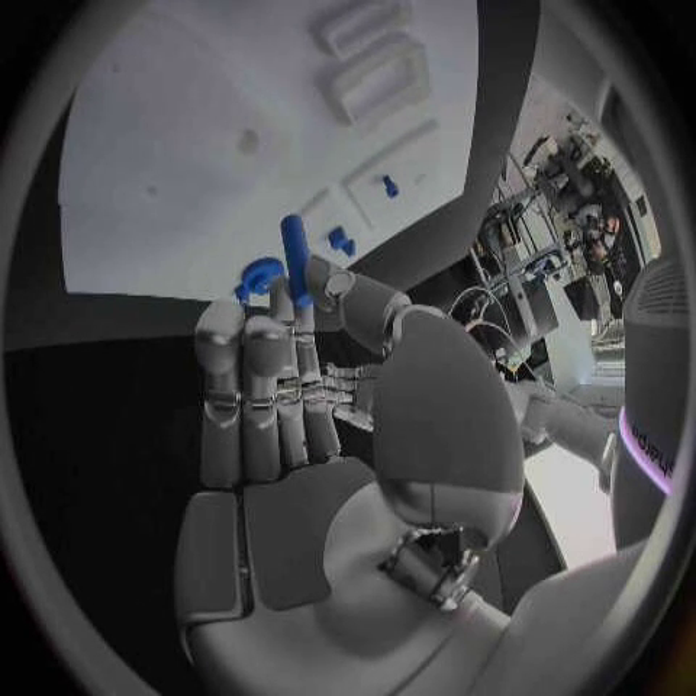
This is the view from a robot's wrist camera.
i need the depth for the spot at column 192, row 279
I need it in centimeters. about 19.6 centimeters
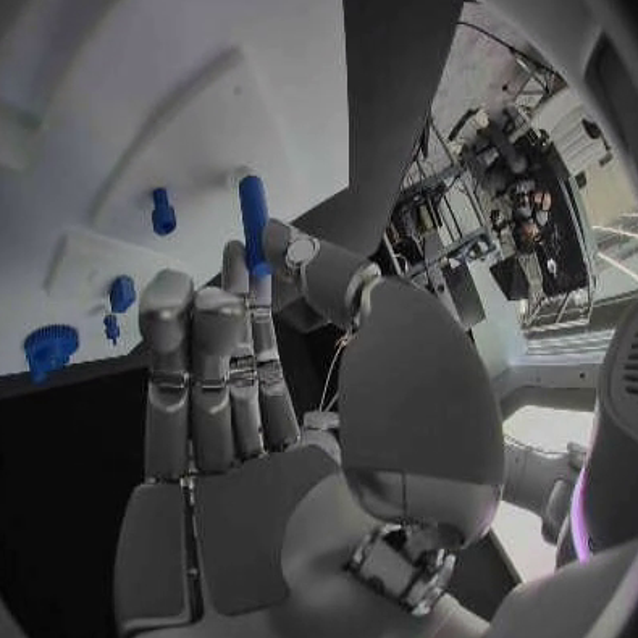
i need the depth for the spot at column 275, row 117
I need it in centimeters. about 10.5 centimeters
